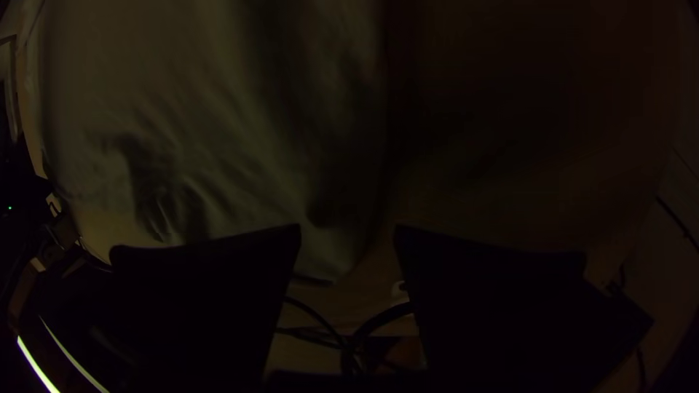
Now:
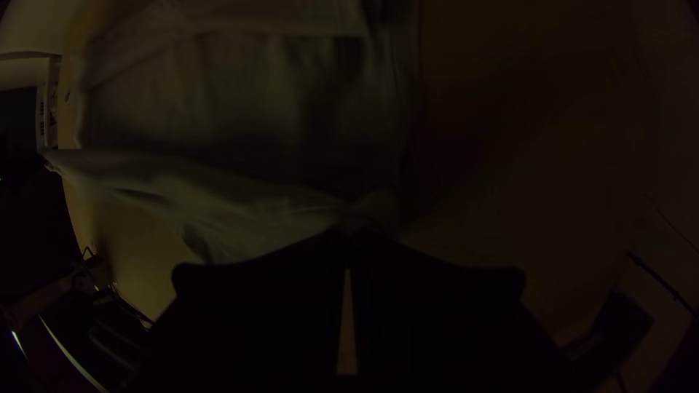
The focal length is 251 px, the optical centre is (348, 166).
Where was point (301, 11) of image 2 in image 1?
out of view
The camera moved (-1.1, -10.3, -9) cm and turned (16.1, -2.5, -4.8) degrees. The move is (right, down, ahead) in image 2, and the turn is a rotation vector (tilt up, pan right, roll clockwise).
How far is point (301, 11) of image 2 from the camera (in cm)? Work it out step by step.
Same point in image 1: out of view, so can't triangulate
Depth by eye ~ 14.7 cm
